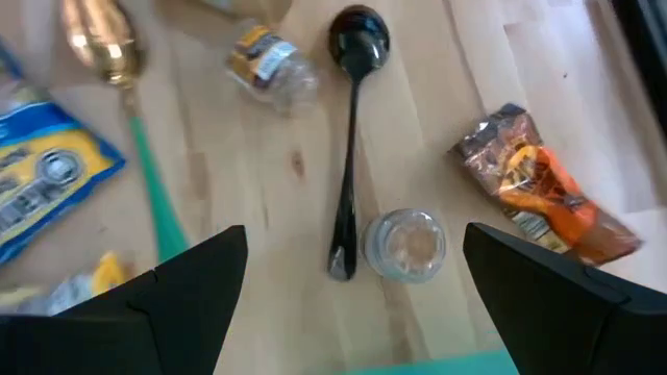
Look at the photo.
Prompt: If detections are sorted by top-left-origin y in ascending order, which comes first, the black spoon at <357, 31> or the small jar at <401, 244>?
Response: the black spoon

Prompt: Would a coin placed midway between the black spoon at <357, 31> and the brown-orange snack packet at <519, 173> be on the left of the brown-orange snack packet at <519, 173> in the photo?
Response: yes

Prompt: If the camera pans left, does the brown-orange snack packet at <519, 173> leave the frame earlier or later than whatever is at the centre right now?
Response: earlier

